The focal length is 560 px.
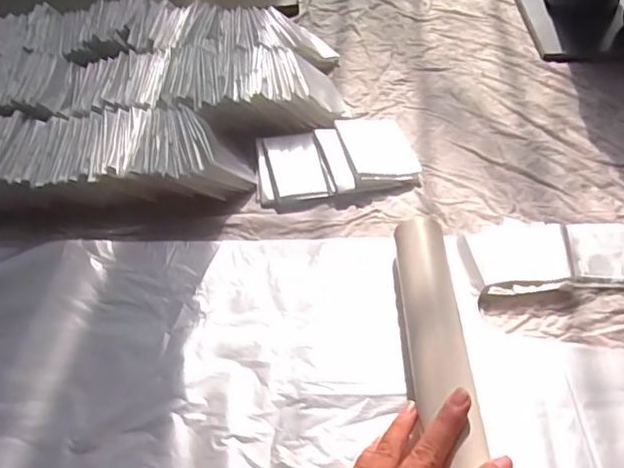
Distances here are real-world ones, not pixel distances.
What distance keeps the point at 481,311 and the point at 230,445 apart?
0.688 feet

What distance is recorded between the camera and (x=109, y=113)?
54.5cm

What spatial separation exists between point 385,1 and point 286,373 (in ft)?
1.807

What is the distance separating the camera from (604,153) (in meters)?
0.540

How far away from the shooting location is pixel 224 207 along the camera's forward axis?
51.8cm

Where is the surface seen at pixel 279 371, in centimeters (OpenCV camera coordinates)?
(-2.4, 10.0, 40.4)

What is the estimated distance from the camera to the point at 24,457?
14.48 inches

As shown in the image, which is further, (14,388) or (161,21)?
(161,21)

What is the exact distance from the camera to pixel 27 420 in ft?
1.264

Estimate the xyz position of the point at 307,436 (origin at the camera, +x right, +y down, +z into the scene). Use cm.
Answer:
(-0.3, 13.5, 37.2)

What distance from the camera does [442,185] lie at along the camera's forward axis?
0.518 meters

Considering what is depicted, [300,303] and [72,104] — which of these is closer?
[300,303]

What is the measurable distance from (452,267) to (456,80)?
0.277 metres

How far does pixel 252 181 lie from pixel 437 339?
0.238 m

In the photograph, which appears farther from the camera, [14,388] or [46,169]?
[46,169]

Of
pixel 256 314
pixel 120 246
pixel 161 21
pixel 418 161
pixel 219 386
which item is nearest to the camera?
pixel 219 386

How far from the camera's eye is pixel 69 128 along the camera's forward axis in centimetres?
53.7

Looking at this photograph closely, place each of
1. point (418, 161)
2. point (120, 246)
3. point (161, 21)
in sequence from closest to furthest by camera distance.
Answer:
point (120, 246)
point (418, 161)
point (161, 21)

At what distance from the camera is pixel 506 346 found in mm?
409

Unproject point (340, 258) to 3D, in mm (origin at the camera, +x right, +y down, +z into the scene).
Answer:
(24, 21, 467)

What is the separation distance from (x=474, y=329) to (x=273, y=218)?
7.82 inches

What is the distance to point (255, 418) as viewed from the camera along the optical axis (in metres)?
0.379

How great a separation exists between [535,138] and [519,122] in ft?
0.092
